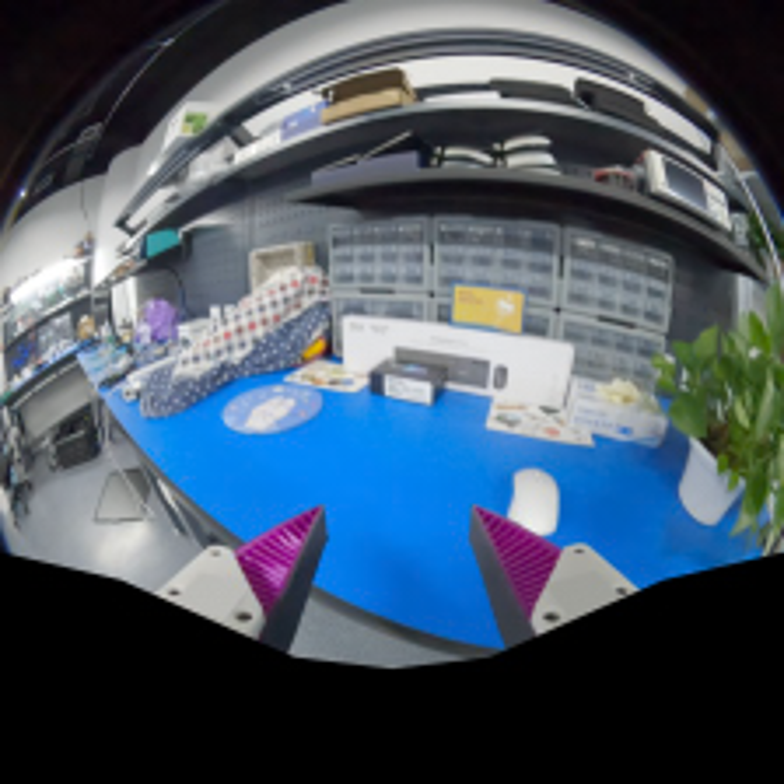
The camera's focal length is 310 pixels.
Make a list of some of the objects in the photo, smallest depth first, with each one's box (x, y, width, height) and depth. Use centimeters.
1. white computer mouse: [508, 469, 52, 67], 32.3 cm
2. white tissue box: [567, 378, 101, 70], 47.6 cm
3. clear plastic drawer cabinet: [560, 228, 116, 104], 49.2 cm
4. clear plastic drawer cabinet: [556, 312, 109, 80], 54.9 cm
5. clear plastic drawer cabinet: [434, 217, 126, 91], 57.6 cm
6. white keyboard box: [343, 315, 231, 95], 57.9 cm
7. yellow box: [452, 284, 73, 48], 58.2 cm
8. round mouse pad: [224, 385, 98, 49], 58.8 cm
9. clear plastic drawer cabinet: [430, 298, 126, 42], 59.1 cm
10. small black box: [371, 360, 77, 46], 59.6 cm
11. clear plastic drawer cabinet: [329, 217, 101, 73], 70.6 cm
12. patterned cloth: [140, 266, 189, 150], 75.2 cm
13. clear plastic drawer cabinet: [332, 290, 98, 67], 78.1 cm
14. teal box: [144, 231, 38, 28], 122.6 cm
15. purple plastic bag: [144, 301, 34, 42], 123.3 cm

